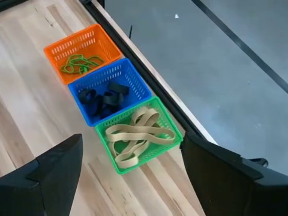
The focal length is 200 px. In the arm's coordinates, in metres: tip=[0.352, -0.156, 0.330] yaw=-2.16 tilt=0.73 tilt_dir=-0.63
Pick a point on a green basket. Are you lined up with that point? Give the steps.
Green basket: at (172, 135)
Spot straight below the gripper: (114, 174)
Gap right in the picture ~ 0.123 m
Gap up in the picture ~ 0.080 m
Picture right, in the arm's axes = (cos(yaw), sin(yaw)) = (cos(-2.16), sin(-2.16)) = (-0.556, -0.831)
Picture up, in the arm's axes = (-sin(yaw), cos(yaw)) = (0.831, -0.556)
Move = gap right * picture right + gap up * picture up = 0.123 * (-0.556, -0.831) + 0.080 * (0.831, -0.556) = (-0.002, -0.147) m
Goal = tip + move = (0.352, -0.156) + (-0.002, -0.147) = (0.350, -0.303) m
Length of the move = sqrt((-0.002)**2 + (-0.147)**2) = 0.147 m
Lined up (within 0.02 m)? 0.147 >= 0.02, so no
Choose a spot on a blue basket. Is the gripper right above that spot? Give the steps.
Blue basket: at (124, 74)
Spot straight below the gripper: (114, 174)
Gap right in the picture ~ 0.022 m
Gap up in the picture ~ 0.239 m
Picture right, in the arm's axes = (cos(yaw), sin(yaw)) = (cos(-2.16), sin(-2.16)) = (-0.556, -0.831)
Picture up, in the arm's axes = (-sin(yaw), cos(yaw)) = (0.831, -0.556)
Move = gap right * picture right + gap up * picture up = 0.022 * (-0.556, -0.831) + 0.239 * (0.831, -0.556) = (0.186, -0.151) m
Goal = tip + move = (0.352, -0.156) + (0.186, -0.151) = (0.538, -0.307) m
Length of the move = sqrt(0.186**2 + (-0.151)**2) = 0.240 m
Lined up (within 0.02 m)? 0.240 >= 0.02, so no
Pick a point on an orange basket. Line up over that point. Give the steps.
Orange basket: at (81, 43)
Spot straight below the gripper: (114, 174)
Gap right in the picture ~ -0.090 m
Gap up in the picture ~ 0.318 m
Picture right, in the arm's axes = (cos(yaw), sin(yaw)) = (cos(-2.16), sin(-2.16)) = (-0.556, -0.831)
Picture up, in the arm's axes = (-sin(yaw), cos(yaw)) = (0.831, -0.556)
Move = gap right * picture right + gap up * picture up = -0.090 * (-0.556, -0.831) + 0.318 * (0.831, -0.556) = (0.314, -0.102) m
Goal = tip + move = (0.352, -0.156) + (0.314, -0.102) = (0.666, -0.258) m
Length of the move = sqrt(0.314**2 + (-0.102)**2) = 0.330 m
Already lined up (within 0.02 m)? 0.330 >= 0.02, so no
